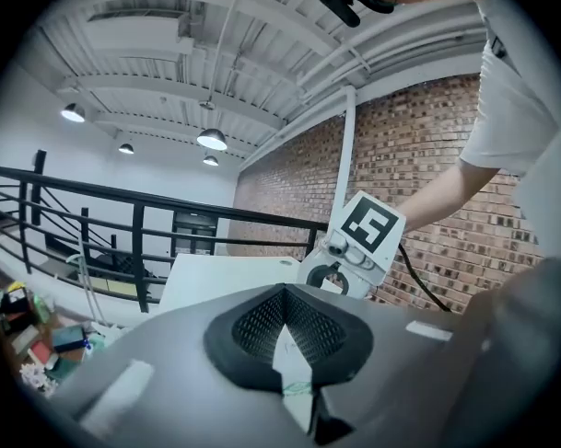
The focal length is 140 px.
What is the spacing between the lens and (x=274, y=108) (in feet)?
7.53

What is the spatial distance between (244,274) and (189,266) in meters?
0.22

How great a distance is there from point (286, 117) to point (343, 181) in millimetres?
2432

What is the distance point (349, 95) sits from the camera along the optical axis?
104.6 cm

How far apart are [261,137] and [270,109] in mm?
1400

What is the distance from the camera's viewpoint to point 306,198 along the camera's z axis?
1.83 m

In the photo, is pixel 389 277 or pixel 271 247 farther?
pixel 271 247

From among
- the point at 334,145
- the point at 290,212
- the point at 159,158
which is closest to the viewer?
the point at 334,145

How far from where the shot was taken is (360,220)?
0.538 ft

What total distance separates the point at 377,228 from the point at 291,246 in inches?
45.61

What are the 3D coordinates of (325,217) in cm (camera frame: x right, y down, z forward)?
(50.3, -7.0, 150.6)

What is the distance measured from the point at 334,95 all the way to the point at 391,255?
6.556 ft

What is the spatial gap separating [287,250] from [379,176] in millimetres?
1495

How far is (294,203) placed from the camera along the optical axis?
6.720 ft

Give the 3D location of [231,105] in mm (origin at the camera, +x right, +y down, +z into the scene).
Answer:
(-948, -2245, 2063)

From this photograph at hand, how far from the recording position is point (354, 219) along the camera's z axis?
0.17 m

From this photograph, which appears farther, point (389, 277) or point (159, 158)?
point (159, 158)

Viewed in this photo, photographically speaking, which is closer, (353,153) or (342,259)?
(342,259)

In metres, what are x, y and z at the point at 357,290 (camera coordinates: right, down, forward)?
(0.103, 0.090, 0.163)

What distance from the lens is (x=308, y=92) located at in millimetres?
1376

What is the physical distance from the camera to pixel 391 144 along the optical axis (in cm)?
89.1

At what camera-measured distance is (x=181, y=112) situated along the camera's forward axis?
8.214ft

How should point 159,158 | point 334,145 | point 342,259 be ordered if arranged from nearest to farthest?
point 342,259 → point 334,145 → point 159,158
